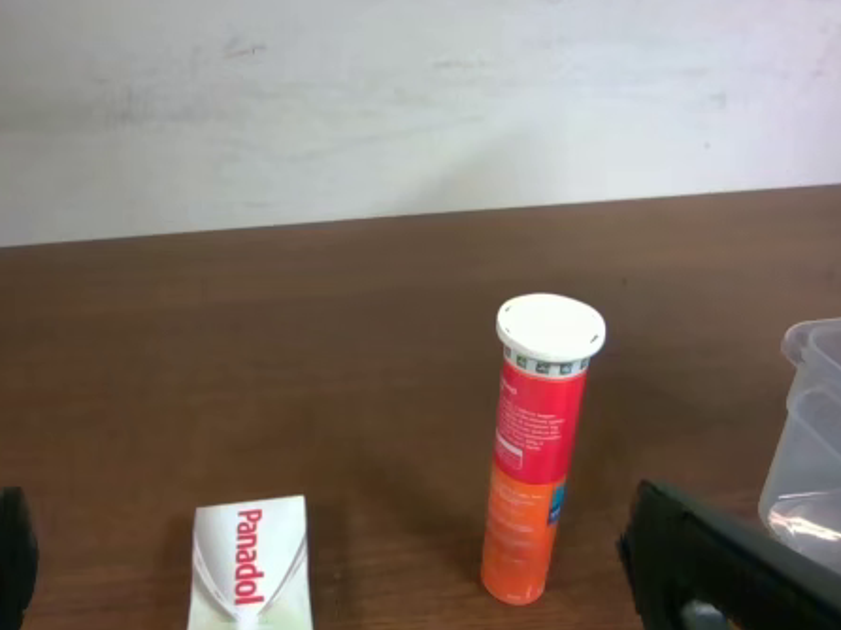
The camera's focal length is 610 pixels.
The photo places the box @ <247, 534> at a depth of 26.2 cm.
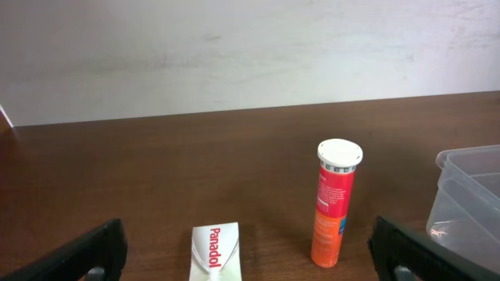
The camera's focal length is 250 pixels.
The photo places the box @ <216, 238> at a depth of 26.2 cm.
